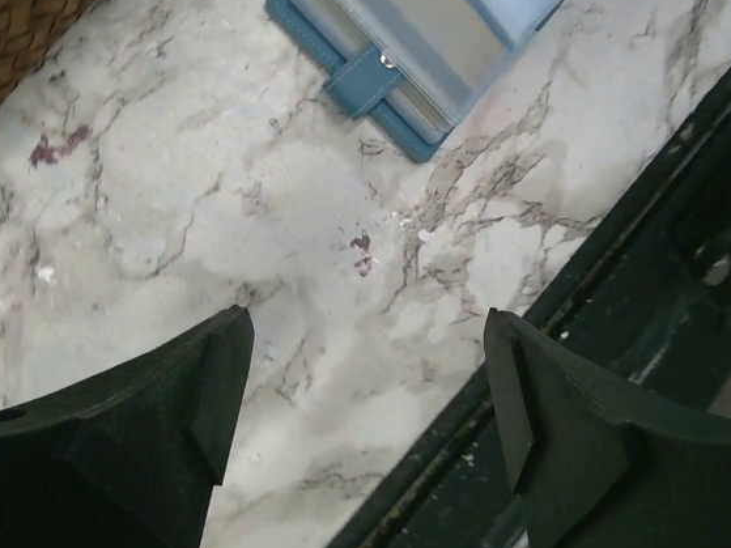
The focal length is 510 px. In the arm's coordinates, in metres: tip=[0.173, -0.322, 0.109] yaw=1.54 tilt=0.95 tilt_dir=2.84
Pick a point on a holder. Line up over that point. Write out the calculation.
Holder: pixel (425, 30)
Going straight down, the gripper lands at: (302, 304)
Offset right in the picture ≈ 0.052 m
Offset up in the picture ≈ 0.127 m
Picture right, in the arm's axes = (cos(yaw), sin(yaw)) = (cos(1.54), sin(1.54)) = (0.031, 1.000)
Picture up, in the arm's axes = (-sin(yaw), cos(yaw)) = (-1.000, 0.031)
Move = offset right · picture right + offset up · picture up = 0.052 · (0.031, 1.000) + 0.127 · (-1.000, 0.031) = (-0.125, 0.056) m
Goal = tip + move = (0.173, -0.322) + (-0.125, 0.056) = (0.048, -0.266) m
Distance to move = √((-0.125)² + 0.056²) = 0.137 m
Lined up to begin with (within 0.02 m)? 0.137 ≥ 0.02, so no
